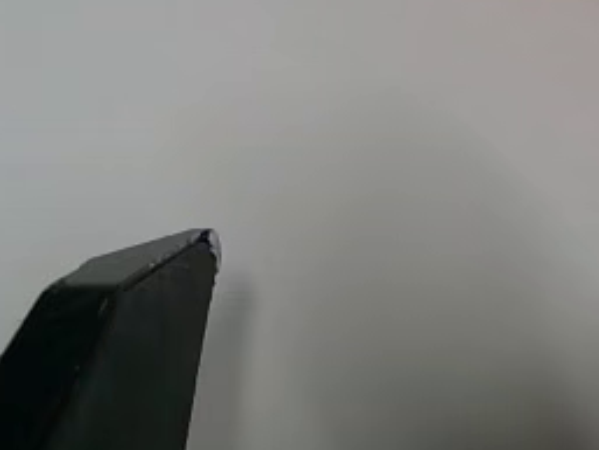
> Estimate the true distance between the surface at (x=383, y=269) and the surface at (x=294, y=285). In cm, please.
The surface at (x=383, y=269) and the surface at (x=294, y=285) sit about 1.2 centimetres from each other.
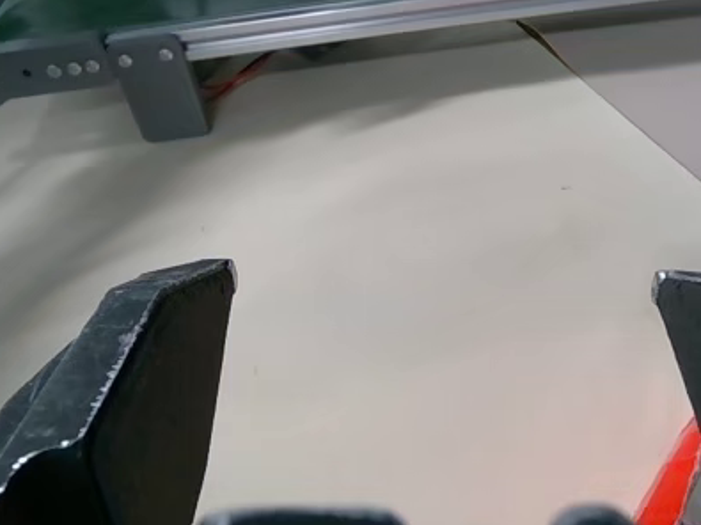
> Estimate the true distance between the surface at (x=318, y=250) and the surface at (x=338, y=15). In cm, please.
The surface at (x=318, y=250) and the surface at (x=338, y=15) sit about 12.1 centimetres from each other.
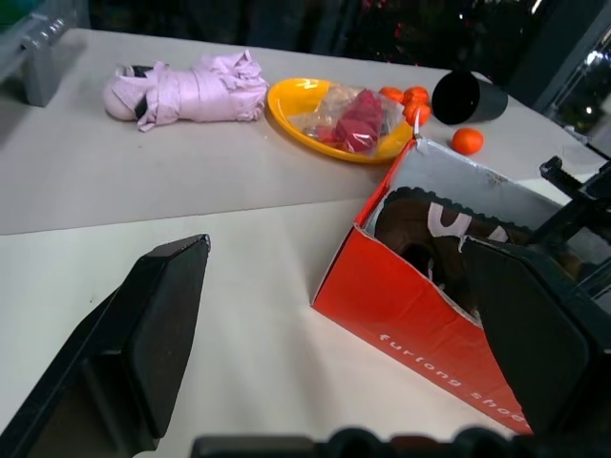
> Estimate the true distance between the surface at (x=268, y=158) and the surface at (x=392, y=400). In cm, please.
The surface at (x=268, y=158) and the surface at (x=392, y=400) sit about 26.2 centimetres from each other.
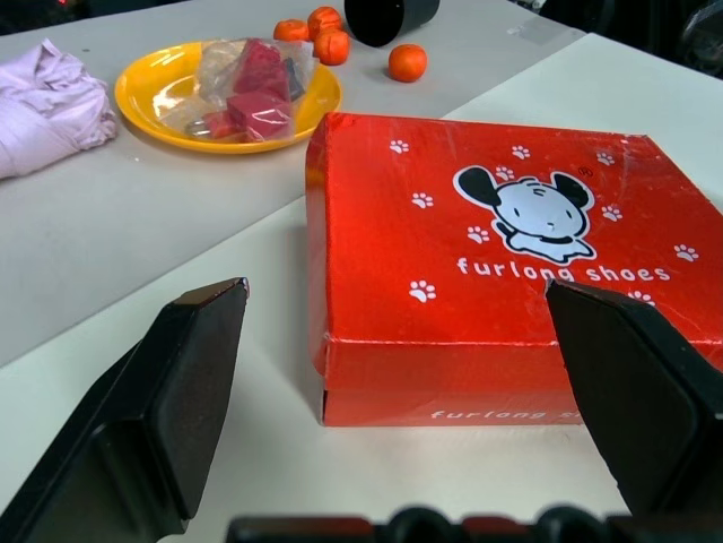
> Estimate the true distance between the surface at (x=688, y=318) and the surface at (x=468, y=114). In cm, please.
The surface at (x=688, y=318) and the surface at (x=468, y=114) sit about 32.4 centimetres from each other.
